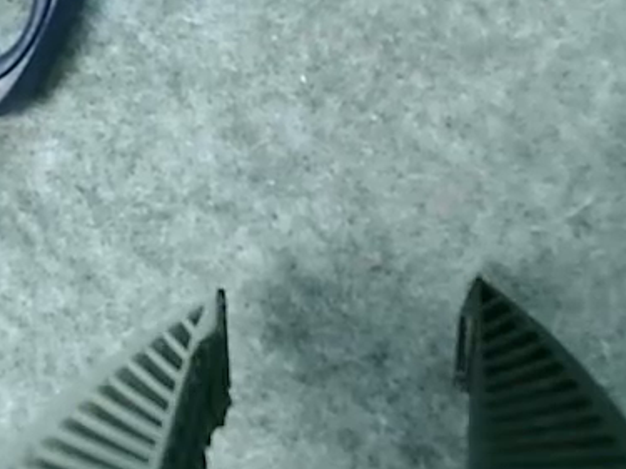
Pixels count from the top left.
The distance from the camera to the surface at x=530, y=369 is 99mm.
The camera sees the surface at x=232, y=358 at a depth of 128mm.
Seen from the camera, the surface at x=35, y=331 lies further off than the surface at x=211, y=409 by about 24mm.
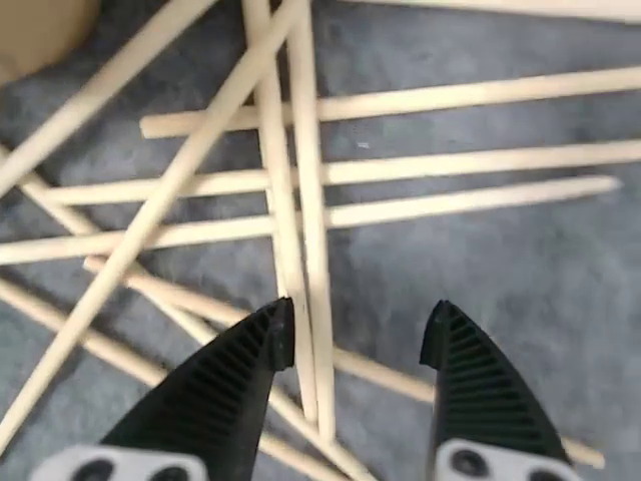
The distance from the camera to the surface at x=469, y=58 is 122mm.
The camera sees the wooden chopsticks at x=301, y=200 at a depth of 128mm.
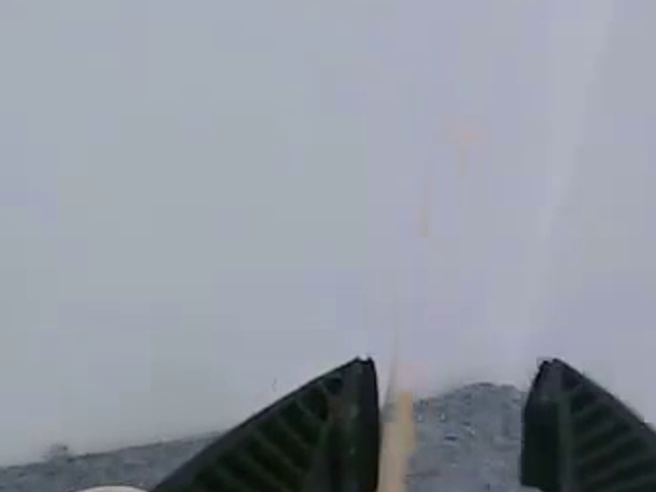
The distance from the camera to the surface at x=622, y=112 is 555mm.
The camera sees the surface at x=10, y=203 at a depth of 470mm.
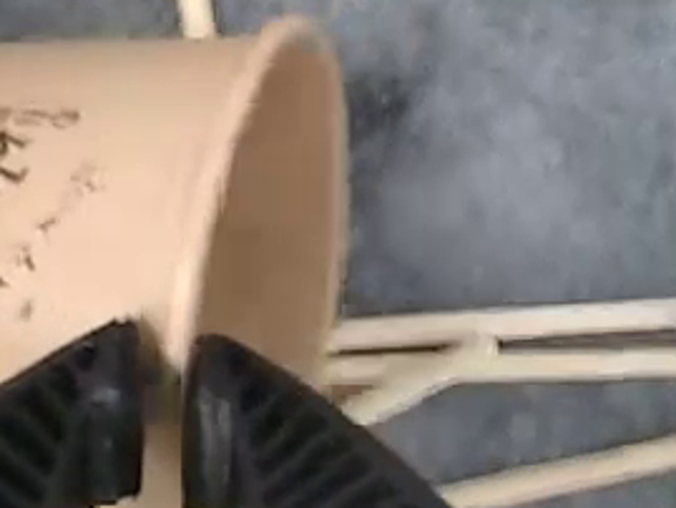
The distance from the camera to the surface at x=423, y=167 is 219mm.
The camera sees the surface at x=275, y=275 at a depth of 192mm.
